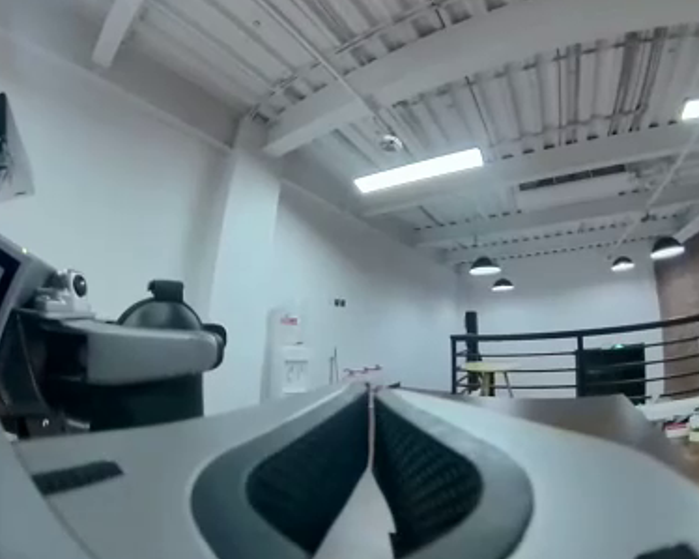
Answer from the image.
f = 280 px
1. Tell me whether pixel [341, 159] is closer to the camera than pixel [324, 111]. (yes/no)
no
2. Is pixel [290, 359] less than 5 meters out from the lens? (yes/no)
yes
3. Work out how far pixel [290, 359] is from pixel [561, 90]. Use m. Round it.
3.6
